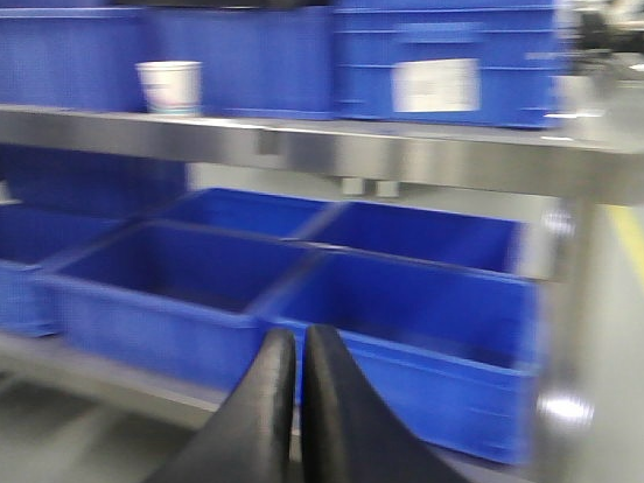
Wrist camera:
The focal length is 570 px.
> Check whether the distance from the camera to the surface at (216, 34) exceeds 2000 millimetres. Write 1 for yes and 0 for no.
0
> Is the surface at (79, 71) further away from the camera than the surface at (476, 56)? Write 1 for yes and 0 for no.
1
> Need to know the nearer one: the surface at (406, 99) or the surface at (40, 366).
the surface at (406, 99)
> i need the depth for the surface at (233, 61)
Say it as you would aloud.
nine hundred seventeen millimetres
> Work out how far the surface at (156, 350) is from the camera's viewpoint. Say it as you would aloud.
nine hundred forty-six millimetres
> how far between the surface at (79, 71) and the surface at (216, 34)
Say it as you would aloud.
two hundred forty-four millimetres
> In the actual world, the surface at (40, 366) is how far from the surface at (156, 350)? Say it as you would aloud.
two hundred twenty-nine millimetres
